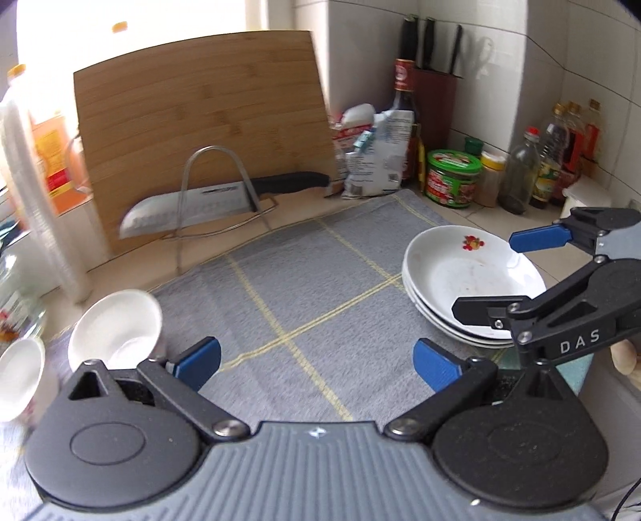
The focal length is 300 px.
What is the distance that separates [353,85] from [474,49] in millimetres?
267

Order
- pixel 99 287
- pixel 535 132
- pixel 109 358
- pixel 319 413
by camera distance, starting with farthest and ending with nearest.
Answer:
1. pixel 535 132
2. pixel 99 287
3. pixel 109 358
4. pixel 319 413

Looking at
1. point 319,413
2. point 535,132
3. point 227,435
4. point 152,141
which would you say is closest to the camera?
point 227,435

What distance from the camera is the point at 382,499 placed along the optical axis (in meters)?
0.037

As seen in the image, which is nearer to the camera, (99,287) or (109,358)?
(109,358)

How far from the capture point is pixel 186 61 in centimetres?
28.9

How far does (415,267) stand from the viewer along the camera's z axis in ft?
1.084

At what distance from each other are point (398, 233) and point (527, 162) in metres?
0.300

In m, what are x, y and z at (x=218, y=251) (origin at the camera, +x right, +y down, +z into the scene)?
(-0.138, -0.026, 0.404)

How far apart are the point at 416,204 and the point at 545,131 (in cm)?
35.1

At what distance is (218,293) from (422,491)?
1.103 ft

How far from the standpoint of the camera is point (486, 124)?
0.480 metres

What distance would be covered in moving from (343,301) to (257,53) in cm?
35.5

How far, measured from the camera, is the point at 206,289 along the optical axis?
1.149 ft

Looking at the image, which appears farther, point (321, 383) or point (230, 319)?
point (230, 319)

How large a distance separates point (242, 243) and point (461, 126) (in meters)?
0.504

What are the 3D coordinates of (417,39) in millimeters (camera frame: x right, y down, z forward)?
(200, -459, 441)

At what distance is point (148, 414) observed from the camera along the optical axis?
0.057 m

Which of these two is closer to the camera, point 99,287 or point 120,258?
point 99,287

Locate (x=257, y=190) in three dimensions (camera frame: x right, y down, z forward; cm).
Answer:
(-7.9, -10.6, 38.5)

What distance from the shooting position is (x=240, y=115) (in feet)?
1.161

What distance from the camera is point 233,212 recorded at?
38.7cm

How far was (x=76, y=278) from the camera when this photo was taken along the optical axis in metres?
0.319
